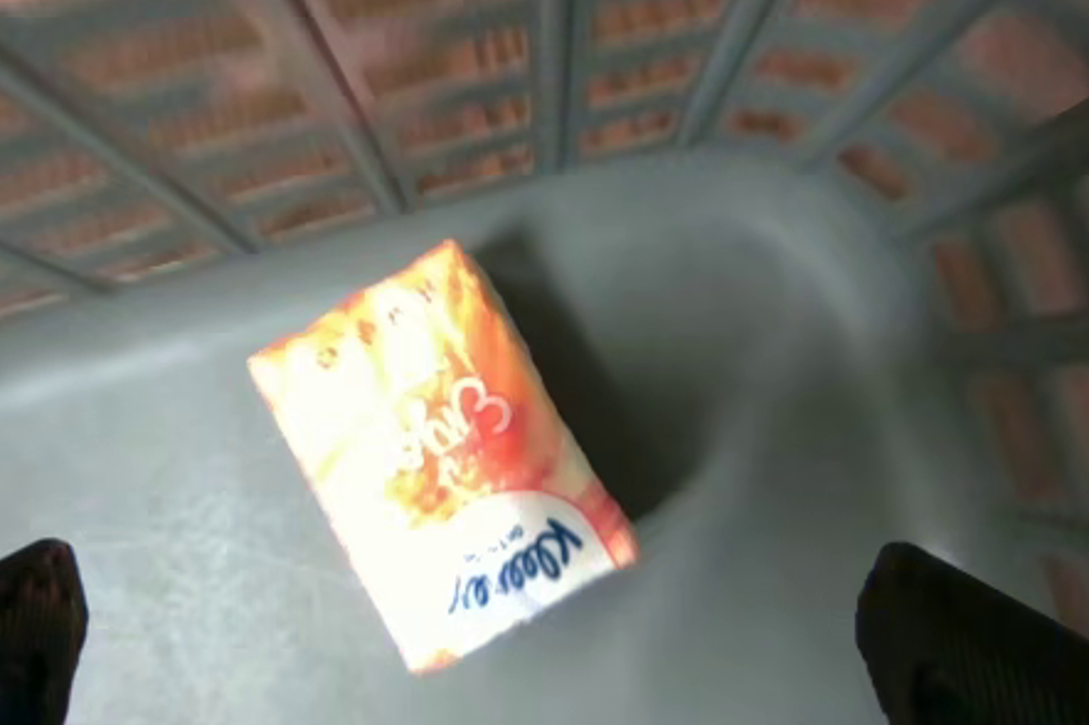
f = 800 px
How long is the packet in actual size?
Answer:
~71 mm
width check, the packet vs 90 mm: is it wider
Answer:
Nope
